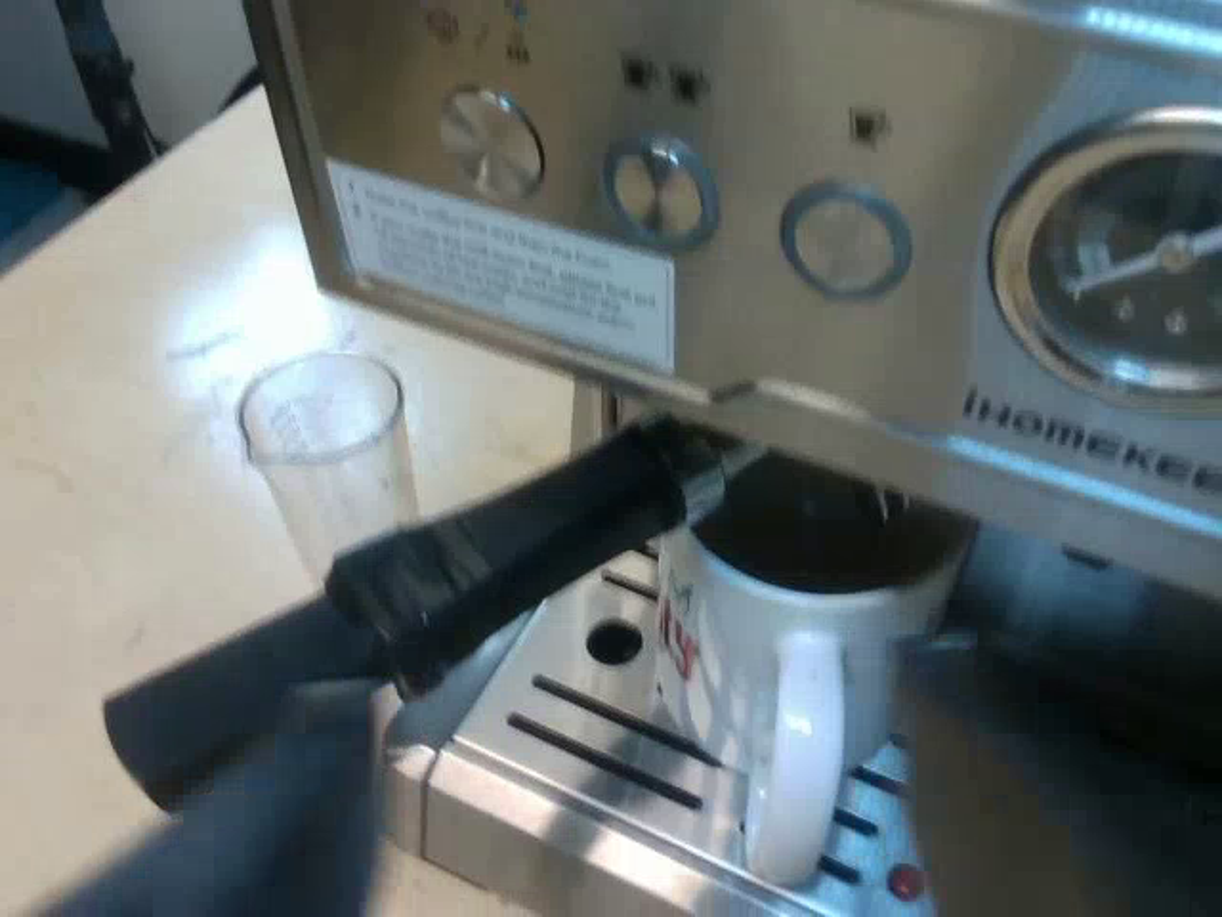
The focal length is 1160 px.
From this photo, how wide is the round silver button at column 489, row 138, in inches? About 0.8in.
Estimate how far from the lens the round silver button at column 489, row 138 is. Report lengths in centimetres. About 18.9cm.
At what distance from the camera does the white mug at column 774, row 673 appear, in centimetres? About 30.0cm.
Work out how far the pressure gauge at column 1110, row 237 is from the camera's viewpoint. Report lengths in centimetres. About 15.7cm.
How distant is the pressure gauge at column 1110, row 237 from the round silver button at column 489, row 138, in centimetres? About 9.5cm.
